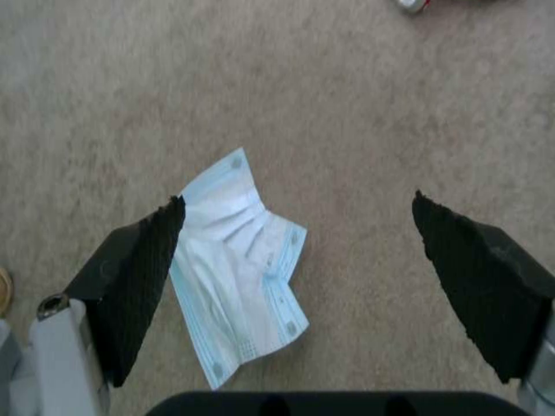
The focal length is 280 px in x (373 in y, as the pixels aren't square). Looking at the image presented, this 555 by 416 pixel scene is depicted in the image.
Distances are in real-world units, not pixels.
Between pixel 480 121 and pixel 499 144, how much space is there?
2.0 cm

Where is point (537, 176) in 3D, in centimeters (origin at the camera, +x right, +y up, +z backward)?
(19.7, 1.8, -21.3)

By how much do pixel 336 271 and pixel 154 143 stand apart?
0.19m

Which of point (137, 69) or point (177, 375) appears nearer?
point (177, 375)

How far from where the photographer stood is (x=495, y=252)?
3.26 inches

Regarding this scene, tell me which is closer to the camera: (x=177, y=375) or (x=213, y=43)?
(x=177, y=375)

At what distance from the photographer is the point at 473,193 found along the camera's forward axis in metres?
0.22

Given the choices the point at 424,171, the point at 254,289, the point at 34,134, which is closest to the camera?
the point at 254,289

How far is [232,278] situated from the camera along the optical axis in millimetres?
182

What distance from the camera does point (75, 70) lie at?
0.32 m

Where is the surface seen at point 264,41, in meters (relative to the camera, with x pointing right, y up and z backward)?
(-0.014, 0.130, -0.293)

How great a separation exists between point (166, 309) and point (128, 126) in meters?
0.15

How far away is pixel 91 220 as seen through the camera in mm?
255

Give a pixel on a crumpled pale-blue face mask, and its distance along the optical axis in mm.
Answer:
[243, 266], 190 mm

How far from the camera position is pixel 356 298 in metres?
0.20

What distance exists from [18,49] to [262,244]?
0.36m

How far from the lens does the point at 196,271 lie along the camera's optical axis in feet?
0.61

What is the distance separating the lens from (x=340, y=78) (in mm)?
266
